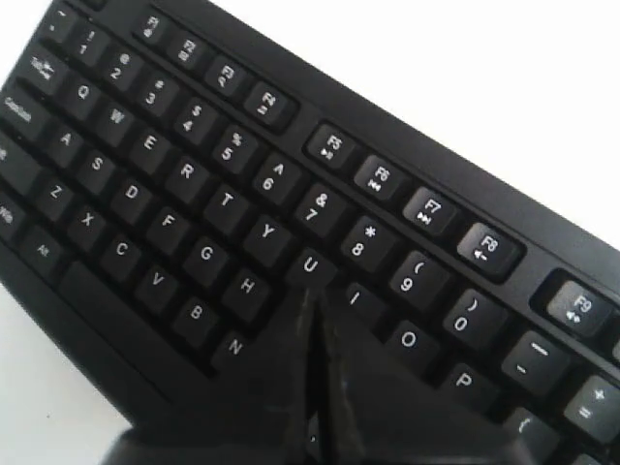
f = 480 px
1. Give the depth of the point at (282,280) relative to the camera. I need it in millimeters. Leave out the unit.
159
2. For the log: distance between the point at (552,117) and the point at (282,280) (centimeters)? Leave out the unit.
10.3
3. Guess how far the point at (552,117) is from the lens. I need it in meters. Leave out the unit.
0.157
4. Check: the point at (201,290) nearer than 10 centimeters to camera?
No.
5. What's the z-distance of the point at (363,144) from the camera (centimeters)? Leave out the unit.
15.7
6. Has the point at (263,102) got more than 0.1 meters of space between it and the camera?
Yes.
